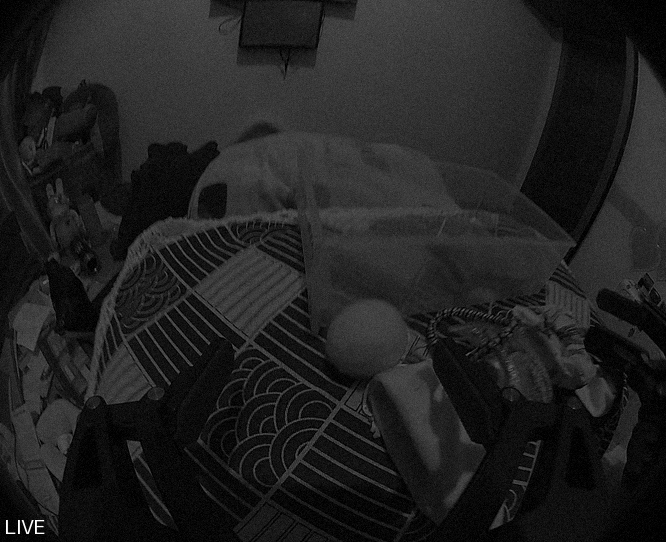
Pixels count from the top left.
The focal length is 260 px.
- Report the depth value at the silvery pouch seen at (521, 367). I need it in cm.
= 11.2
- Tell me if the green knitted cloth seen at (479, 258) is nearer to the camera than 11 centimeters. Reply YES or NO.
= NO
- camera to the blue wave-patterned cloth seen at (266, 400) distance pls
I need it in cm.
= 13.3
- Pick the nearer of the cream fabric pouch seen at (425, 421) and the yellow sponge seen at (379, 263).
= cream fabric pouch
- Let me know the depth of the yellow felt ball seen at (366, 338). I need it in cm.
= 12.8
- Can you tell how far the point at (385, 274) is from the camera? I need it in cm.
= 14.4
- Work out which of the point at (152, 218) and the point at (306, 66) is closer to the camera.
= point at (152, 218)
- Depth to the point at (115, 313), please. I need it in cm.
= 16.2
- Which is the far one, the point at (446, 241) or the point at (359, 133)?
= point at (359, 133)
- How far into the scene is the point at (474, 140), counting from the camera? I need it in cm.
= 150.1
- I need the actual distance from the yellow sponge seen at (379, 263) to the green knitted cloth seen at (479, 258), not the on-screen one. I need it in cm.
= 7.4
